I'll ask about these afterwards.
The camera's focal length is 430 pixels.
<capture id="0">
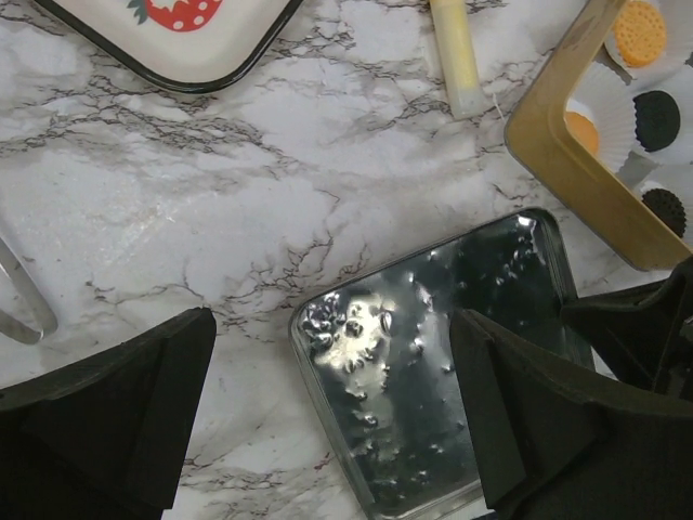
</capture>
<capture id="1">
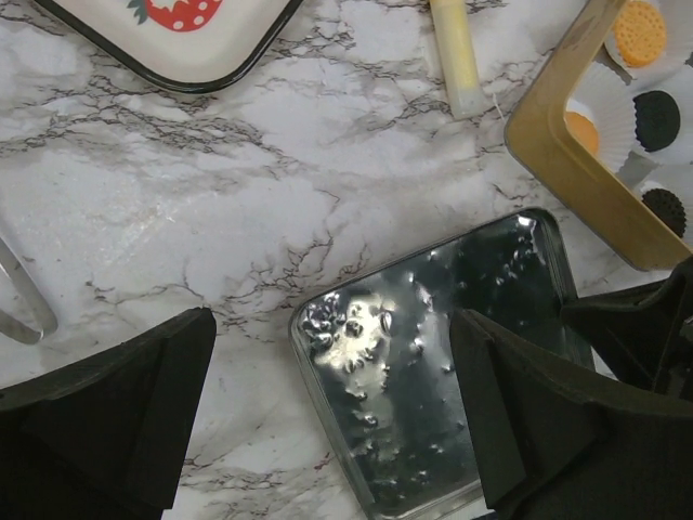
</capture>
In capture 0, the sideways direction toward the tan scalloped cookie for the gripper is right.
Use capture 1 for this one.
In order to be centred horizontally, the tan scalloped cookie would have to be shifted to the left.
